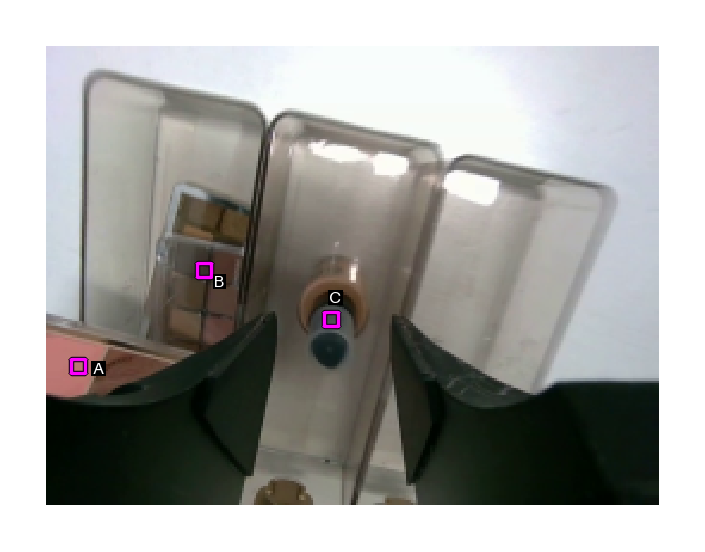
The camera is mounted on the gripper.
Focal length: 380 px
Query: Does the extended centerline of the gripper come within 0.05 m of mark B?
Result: Nope.
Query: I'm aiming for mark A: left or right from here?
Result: Left.
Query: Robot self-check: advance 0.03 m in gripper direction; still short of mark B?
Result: Yep.
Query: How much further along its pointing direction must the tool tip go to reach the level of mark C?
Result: 0.005 m.
